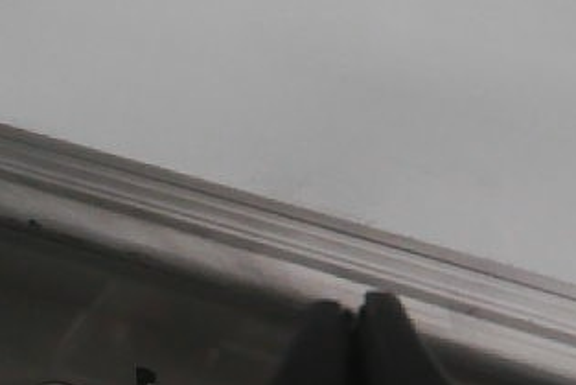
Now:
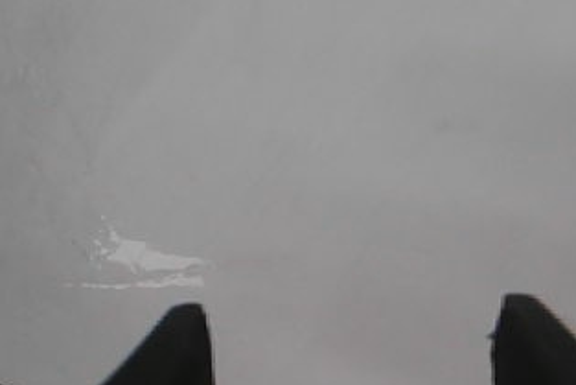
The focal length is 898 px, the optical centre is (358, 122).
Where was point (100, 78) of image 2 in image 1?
out of view
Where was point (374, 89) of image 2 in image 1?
out of view
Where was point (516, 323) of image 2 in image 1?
on the gripper
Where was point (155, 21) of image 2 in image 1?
out of view
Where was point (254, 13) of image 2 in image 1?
out of view
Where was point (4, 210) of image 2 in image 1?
out of view
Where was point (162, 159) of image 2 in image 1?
out of view
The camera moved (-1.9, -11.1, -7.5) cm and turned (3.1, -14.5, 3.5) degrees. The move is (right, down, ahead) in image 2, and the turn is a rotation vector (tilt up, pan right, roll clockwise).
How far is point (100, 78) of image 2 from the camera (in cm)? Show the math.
In image 1: out of view, so can't triangulate
Depth by eye ≈ 35.3 cm
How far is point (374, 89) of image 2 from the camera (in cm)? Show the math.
In image 1: out of view, so can't triangulate
Depth by eye ≈ 30.9 cm
